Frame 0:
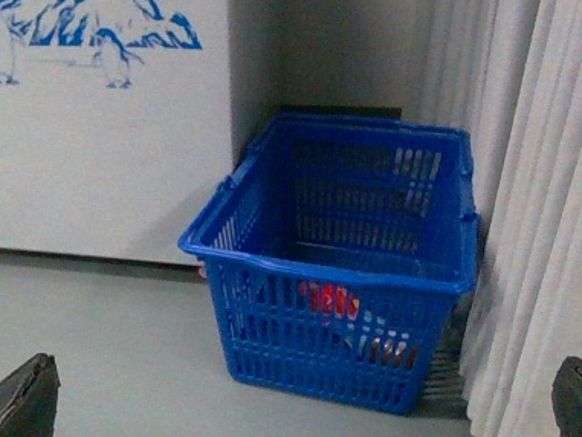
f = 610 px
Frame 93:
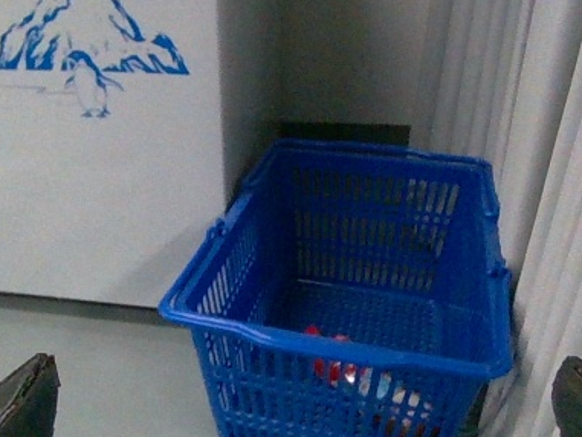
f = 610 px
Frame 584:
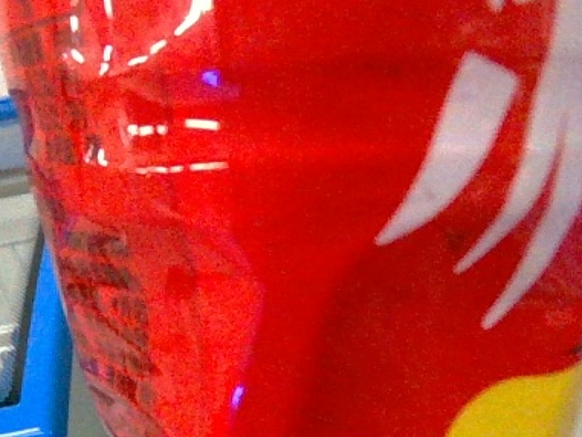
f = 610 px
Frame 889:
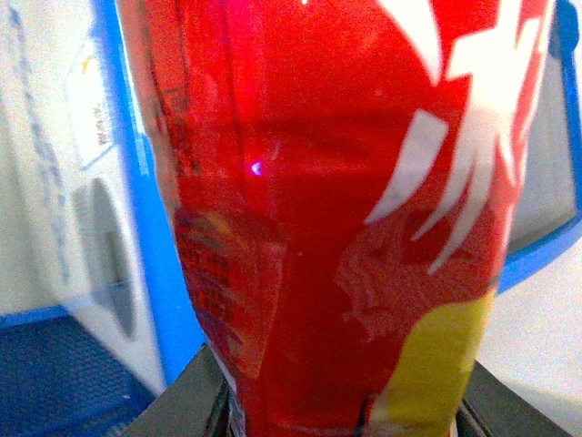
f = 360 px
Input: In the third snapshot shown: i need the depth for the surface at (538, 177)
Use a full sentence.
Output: Along the camera's viewing axis, the surface at (538, 177) is 5.5cm out.
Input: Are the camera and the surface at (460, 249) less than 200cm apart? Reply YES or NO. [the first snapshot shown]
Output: YES
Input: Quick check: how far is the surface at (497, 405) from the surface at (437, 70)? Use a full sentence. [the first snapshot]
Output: The segment joining the surface at (497, 405) and the surface at (437, 70) has a length of 67.0cm.
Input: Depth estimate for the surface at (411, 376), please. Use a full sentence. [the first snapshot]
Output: Looking through the camera, the surface at (411, 376) is about 74.7cm away.
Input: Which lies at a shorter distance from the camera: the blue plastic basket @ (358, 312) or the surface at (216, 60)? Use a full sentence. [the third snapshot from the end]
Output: When the blue plastic basket @ (358, 312) and the surface at (216, 60) are compared by distance to the camera, the closer is the surface at (216, 60).
